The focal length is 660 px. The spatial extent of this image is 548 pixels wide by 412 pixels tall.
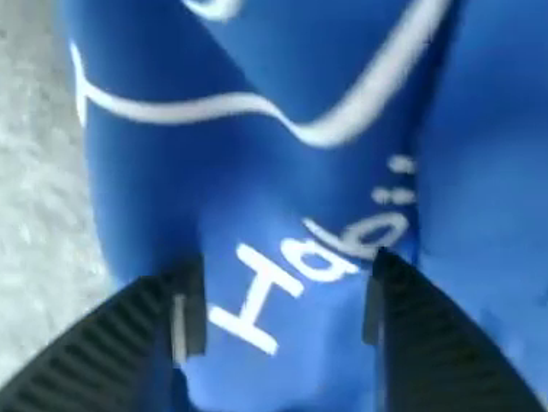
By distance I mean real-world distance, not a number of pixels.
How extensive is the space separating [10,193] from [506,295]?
0.352 ft

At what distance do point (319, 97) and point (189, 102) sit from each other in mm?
26

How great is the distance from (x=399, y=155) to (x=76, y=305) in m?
0.082

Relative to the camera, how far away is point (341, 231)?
0.140 metres

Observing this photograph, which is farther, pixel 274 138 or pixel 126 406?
pixel 274 138

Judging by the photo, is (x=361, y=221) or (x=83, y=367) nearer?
(x=83, y=367)

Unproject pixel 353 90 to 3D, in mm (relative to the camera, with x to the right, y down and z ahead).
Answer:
(16, -23, 131)

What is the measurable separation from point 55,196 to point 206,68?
0.044 m

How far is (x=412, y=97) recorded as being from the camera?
5.22 inches

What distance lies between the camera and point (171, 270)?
0.132 meters

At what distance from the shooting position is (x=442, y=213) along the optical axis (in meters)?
0.134

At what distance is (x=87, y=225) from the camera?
14.6 centimetres

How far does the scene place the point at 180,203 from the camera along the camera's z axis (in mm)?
134

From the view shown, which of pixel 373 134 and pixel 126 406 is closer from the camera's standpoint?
pixel 126 406

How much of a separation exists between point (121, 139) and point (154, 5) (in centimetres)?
2.8

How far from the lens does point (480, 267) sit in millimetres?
139

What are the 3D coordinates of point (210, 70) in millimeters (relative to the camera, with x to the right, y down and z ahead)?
(-13, -27, 130)

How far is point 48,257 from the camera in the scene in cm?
14.8

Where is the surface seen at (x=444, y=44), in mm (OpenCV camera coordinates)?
(32, -31, 126)

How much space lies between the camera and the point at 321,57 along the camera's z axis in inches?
5.02
